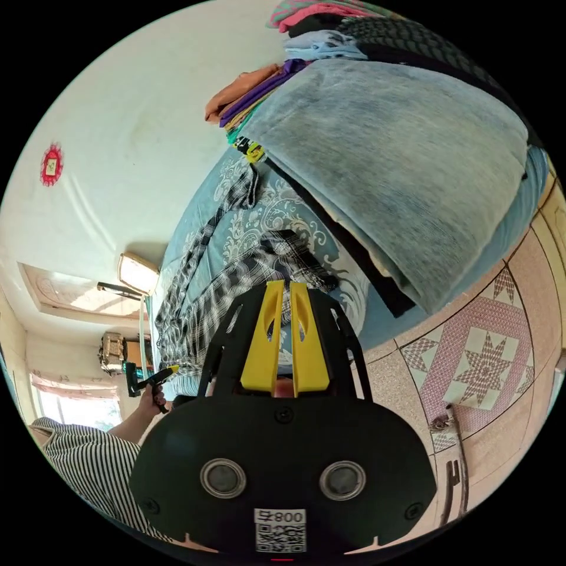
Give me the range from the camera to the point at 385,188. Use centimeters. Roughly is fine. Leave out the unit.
9
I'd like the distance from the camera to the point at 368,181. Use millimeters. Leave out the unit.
99
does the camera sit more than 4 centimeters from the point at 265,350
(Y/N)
Y
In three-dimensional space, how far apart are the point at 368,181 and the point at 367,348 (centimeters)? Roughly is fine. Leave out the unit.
21
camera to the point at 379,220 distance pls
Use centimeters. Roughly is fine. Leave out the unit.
9
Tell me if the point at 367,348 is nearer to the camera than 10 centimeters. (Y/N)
N
